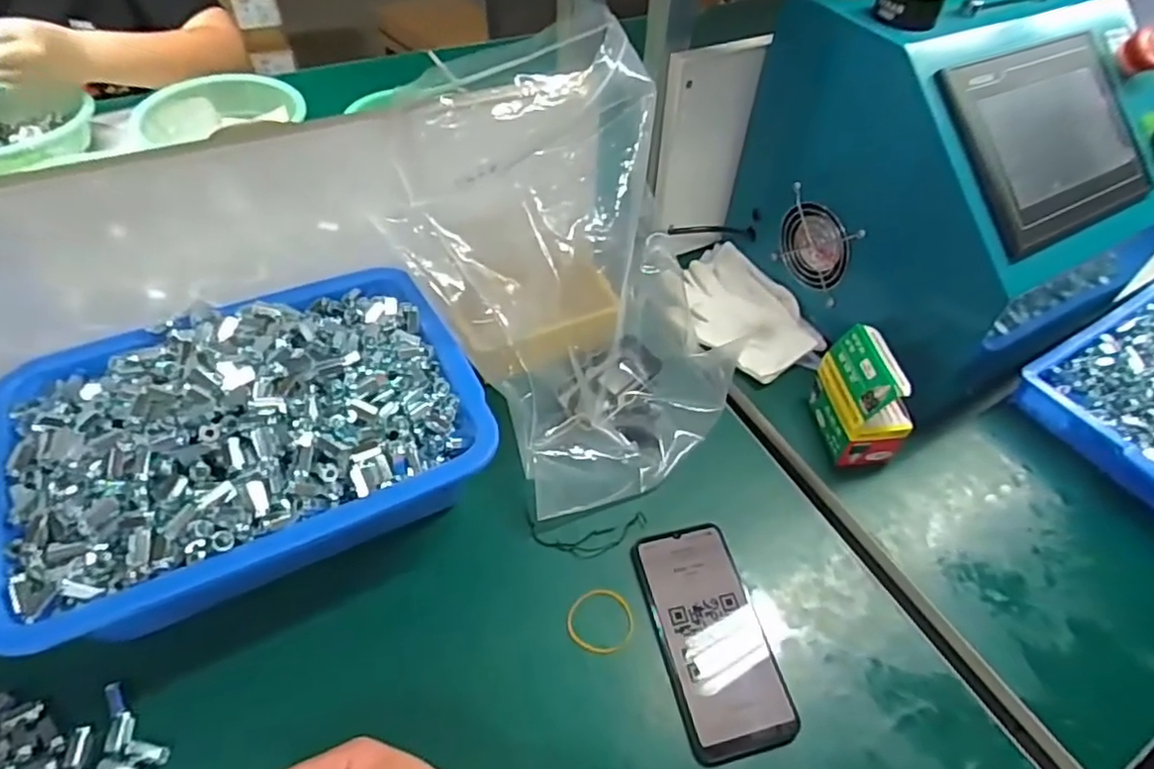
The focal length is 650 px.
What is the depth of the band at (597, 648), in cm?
46.3
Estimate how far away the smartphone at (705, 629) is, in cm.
45.5
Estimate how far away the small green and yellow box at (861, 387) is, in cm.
55.6
